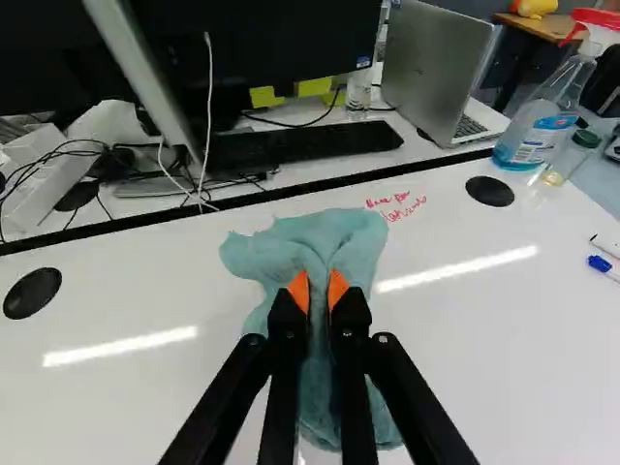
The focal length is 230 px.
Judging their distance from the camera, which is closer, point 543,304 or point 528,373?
point 528,373

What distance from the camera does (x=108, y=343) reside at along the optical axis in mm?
298

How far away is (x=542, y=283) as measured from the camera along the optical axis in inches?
13.66

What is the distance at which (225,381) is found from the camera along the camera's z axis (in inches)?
4.02

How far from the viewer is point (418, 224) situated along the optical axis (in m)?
0.419

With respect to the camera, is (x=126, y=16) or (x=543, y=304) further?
(x=543, y=304)

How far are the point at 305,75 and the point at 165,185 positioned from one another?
360 mm

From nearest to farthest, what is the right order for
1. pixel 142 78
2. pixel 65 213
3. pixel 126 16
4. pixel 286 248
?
pixel 286 248 → pixel 126 16 → pixel 142 78 → pixel 65 213

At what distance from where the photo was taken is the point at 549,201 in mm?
447

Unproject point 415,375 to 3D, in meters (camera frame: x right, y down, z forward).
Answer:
(0.044, 0.060, 0.104)

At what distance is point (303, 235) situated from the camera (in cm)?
18.4

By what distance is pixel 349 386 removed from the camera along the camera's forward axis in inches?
3.93

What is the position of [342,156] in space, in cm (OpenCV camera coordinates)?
(5.6, -19.8, 53.9)

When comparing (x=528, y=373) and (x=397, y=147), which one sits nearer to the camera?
(x=528, y=373)

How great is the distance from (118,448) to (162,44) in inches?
22.08

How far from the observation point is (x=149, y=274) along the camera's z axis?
35.9 cm

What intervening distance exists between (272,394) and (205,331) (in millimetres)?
256

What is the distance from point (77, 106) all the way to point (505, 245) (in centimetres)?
79.9

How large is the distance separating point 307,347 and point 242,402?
0.041 m

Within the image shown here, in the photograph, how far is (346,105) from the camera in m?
0.600

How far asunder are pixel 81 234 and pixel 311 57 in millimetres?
536

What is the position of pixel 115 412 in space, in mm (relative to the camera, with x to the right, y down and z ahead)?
(-231, 195, 255)

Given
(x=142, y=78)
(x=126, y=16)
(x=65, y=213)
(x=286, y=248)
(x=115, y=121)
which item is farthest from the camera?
(x=115, y=121)
